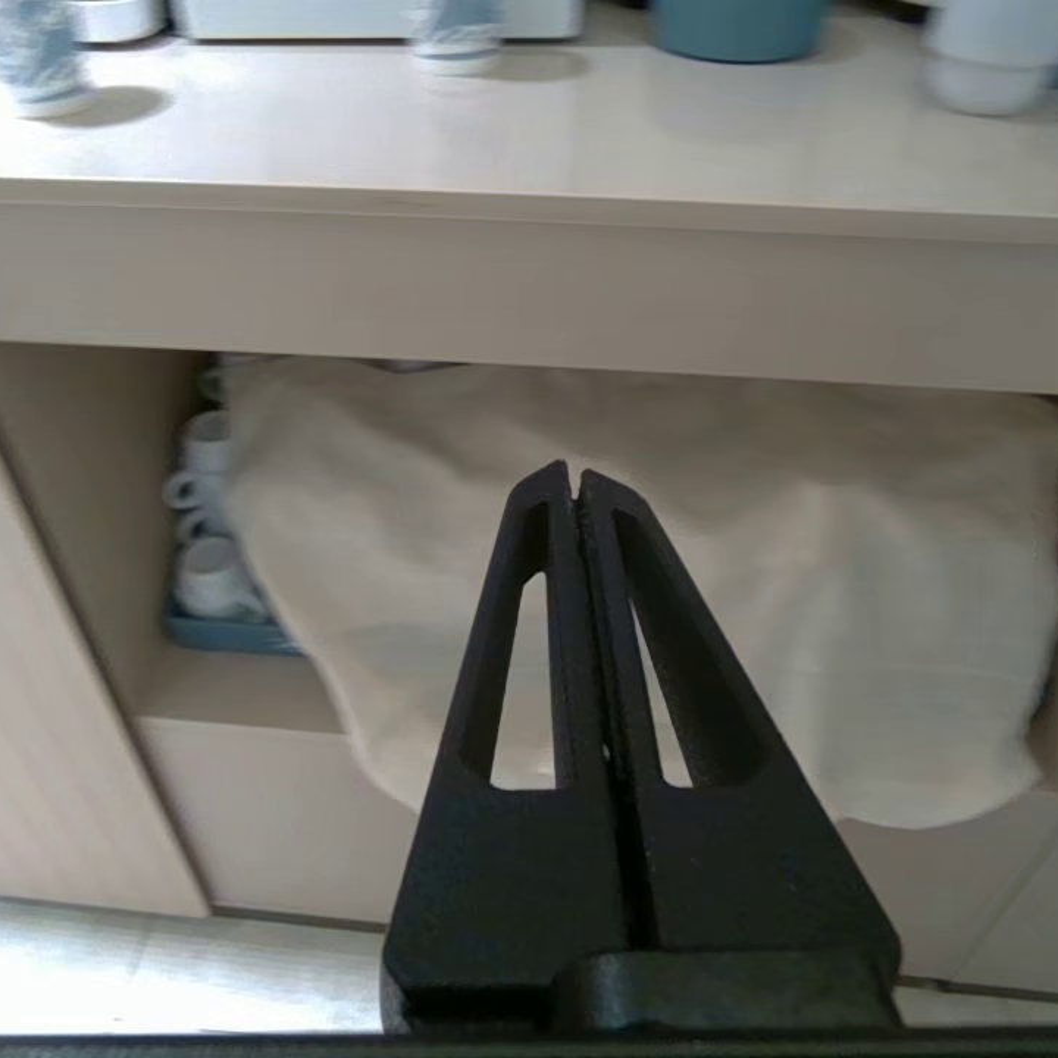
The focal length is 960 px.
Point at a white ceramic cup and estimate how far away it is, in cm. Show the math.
Location: (219, 597)
Edge pixels: (221, 538), (221, 619)
Size in pixels = 619 - 538 = 81 px
Real size: about 7.5 cm
Depth = focal length * real size / size in pixels = 960 * 7.5 / 81 = 88.9 cm
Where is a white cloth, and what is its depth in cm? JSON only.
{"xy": [853, 501], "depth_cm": 73.8}
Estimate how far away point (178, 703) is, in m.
0.860
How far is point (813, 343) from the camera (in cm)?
52.5
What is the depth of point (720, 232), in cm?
48.6
